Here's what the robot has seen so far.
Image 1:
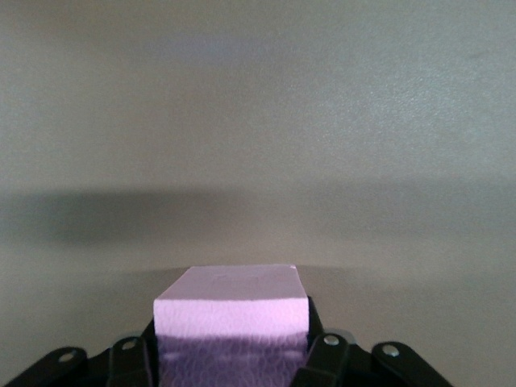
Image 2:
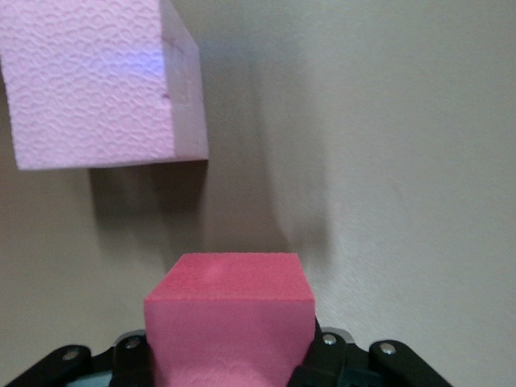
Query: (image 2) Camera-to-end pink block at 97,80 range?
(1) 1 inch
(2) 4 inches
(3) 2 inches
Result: 2
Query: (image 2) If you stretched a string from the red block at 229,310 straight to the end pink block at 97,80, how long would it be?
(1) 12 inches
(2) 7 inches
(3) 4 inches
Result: 3
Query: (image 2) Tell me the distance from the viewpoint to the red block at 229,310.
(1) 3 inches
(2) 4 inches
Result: 2
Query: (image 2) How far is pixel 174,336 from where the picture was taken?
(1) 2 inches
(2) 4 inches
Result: 2
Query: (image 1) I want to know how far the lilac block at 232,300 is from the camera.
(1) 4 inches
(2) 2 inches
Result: 1
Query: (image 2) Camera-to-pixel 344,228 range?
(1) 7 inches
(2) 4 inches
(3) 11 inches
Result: 1
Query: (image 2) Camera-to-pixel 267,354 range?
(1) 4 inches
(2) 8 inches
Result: 1
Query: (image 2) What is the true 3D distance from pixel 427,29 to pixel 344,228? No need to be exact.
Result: 4 inches
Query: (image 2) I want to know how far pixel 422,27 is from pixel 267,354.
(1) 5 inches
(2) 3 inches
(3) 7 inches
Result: 3
